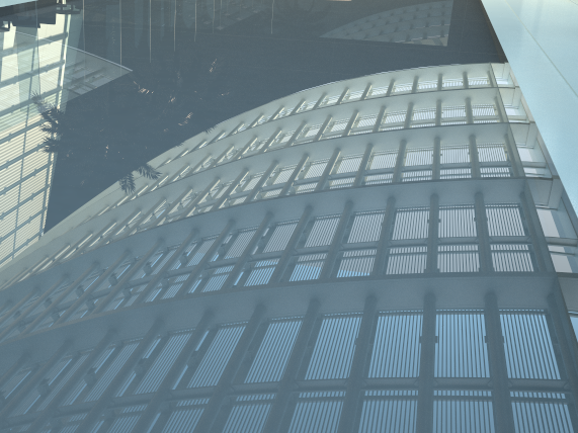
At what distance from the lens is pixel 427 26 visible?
16542mm

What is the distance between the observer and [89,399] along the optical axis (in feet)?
10.5

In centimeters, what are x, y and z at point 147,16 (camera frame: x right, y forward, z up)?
(-249, 1581, 346)

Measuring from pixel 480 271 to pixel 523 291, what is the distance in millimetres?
303

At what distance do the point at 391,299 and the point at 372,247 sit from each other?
0.75 m

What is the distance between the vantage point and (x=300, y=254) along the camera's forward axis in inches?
192

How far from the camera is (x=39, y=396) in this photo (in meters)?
3.20

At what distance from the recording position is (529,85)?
1082cm

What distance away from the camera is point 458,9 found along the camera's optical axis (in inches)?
797

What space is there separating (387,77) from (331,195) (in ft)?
17.0

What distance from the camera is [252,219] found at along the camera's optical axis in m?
5.40

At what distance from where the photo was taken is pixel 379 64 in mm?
11852

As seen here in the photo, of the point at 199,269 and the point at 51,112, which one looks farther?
the point at 51,112

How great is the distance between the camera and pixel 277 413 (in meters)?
3.22

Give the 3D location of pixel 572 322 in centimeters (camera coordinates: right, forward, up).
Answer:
(133, 424, -50)

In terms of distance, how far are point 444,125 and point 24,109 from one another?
3819mm

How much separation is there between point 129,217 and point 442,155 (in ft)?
9.81

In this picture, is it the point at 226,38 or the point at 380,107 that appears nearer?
the point at 380,107

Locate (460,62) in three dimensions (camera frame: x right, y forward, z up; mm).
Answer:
(2268, 12422, 2028)

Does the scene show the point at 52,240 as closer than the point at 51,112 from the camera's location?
Yes

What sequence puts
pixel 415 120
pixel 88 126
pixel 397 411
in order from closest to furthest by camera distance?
pixel 397 411, pixel 88 126, pixel 415 120

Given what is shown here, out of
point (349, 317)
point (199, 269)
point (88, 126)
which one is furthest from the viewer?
point (88, 126)

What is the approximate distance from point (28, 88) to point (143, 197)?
12.7ft
